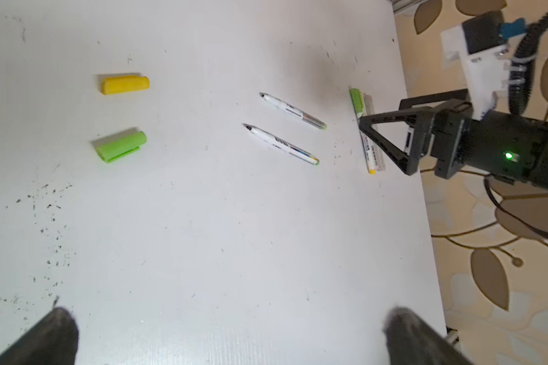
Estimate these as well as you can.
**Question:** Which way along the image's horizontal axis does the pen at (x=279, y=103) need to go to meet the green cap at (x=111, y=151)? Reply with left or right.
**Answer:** left

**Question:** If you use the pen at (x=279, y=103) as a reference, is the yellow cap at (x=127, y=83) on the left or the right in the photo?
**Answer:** left

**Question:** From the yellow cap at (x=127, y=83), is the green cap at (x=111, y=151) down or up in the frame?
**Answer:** down

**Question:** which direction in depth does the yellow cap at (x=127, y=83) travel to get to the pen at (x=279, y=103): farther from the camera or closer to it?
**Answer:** farther

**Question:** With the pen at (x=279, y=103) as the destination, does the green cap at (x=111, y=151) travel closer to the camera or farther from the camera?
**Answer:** farther

